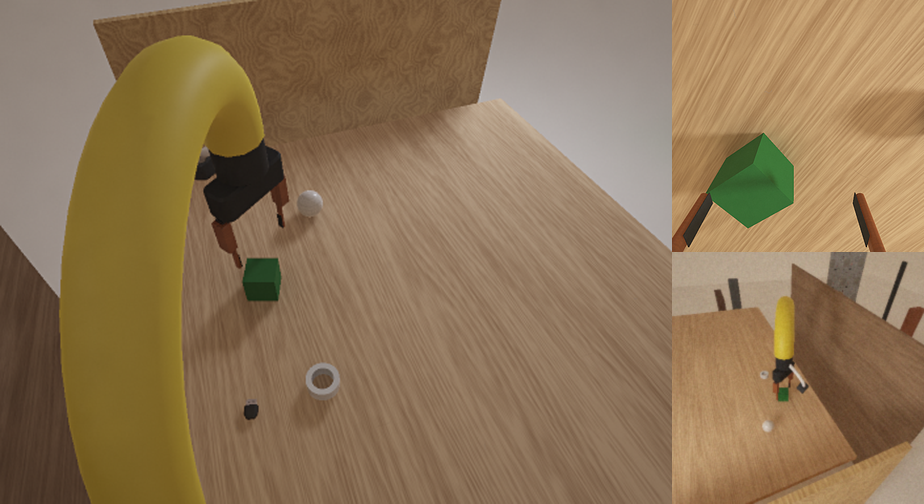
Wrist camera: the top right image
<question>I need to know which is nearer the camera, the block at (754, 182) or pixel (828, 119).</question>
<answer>Should be the block at (754, 182).</answer>
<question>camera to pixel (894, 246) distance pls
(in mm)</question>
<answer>About 268 mm from the camera.</answer>
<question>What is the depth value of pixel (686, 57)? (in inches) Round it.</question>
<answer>Maybe 6 in.</answer>
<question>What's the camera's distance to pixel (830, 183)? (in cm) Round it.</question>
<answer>Estimated at 21 cm.</answer>
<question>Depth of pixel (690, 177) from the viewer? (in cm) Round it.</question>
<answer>Its depth is about 21 cm.</answer>
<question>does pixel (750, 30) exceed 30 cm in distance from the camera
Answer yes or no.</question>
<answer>no</answer>
